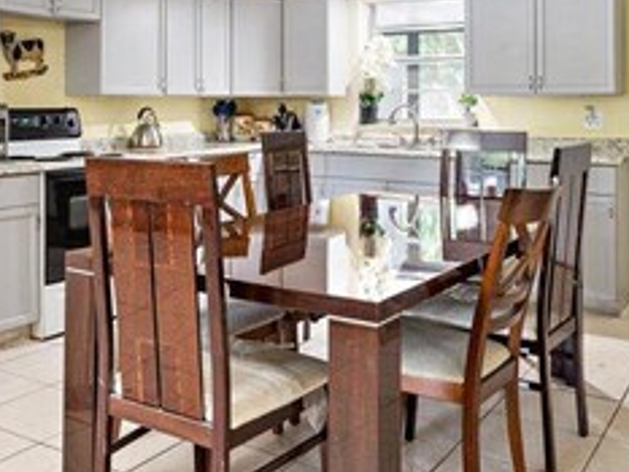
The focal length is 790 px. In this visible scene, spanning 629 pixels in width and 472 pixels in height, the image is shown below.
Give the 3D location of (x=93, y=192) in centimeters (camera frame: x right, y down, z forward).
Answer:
(-58, -11, 202)

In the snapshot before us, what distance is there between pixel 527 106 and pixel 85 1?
2970mm

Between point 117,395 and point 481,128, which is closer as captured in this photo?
point 117,395

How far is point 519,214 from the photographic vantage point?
2.32 metres

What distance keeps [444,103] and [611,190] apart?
1533 mm

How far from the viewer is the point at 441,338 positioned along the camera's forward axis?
261 cm

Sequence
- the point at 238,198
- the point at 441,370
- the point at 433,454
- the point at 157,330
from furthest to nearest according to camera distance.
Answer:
the point at 238,198, the point at 433,454, the point at 441,370, the point at 157,330

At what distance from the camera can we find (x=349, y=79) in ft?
20.0

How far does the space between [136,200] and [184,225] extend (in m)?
0.15

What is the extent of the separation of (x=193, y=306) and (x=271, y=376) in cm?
38

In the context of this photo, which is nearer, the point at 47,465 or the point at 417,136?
the point at 47,465

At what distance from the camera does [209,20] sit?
5499mm

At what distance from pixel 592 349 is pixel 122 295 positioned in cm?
289

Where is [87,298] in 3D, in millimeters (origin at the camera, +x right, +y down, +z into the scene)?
(-691, 180, 2400)

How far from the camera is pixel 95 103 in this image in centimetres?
503

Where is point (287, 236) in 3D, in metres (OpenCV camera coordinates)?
(-0.10, -0.01, 2.72)

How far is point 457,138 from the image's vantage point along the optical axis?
4275 mm

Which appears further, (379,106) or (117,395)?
(379,106)

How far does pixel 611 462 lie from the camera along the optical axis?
300 cm

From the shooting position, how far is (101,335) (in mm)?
2096

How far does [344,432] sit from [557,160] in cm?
136

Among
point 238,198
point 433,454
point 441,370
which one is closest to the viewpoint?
point 441,370

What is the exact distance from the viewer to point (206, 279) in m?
1.91
